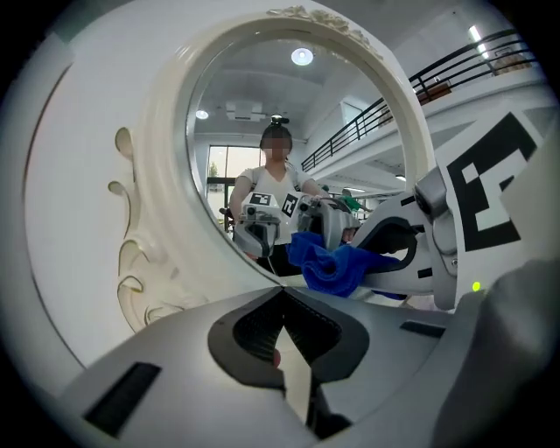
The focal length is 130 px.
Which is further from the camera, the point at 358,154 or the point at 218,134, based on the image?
the point at 218,134

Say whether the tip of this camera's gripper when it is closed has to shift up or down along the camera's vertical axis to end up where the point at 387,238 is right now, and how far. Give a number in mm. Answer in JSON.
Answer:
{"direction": "up", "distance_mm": 36}

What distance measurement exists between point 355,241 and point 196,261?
0.555 ft

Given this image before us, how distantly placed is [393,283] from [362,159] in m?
3.492

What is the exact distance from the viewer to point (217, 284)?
0.389 feet

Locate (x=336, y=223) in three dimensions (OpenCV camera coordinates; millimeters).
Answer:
(89, 1, 202)

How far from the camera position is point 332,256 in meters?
0.112

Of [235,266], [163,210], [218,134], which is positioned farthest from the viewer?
[218,134]

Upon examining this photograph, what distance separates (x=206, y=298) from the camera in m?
0.118

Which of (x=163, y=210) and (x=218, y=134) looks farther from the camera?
(x=218, y=134)

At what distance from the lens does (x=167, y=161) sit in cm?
9.3

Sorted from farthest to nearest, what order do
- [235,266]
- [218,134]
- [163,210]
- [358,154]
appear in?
[218,134] > [358,154] > [235,266] > [163,210]

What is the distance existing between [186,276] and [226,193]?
21.640 feet

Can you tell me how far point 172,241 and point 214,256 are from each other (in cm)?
4.3

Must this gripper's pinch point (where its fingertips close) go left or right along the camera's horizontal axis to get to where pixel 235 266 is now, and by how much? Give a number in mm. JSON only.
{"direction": "left", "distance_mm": 56}

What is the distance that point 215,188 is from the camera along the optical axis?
5.862m

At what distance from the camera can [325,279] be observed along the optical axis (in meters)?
0.112

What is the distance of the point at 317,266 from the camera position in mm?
124

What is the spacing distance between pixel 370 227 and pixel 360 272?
0.050 m

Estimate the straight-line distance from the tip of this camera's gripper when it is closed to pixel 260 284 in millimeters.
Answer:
52

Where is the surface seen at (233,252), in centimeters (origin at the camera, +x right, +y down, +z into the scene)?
(-5.4, 3.4, 14.3)

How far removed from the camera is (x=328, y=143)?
4.235 meters

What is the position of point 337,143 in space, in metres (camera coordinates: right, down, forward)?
(1.858, -2.605, 3.784)

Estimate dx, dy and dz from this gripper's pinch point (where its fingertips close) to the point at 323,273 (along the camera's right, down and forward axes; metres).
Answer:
(0.032, -0.005, 0.007)

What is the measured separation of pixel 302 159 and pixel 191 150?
695.1cm

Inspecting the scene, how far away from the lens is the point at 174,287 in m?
0.110

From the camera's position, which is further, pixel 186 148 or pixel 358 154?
pixel 358 154
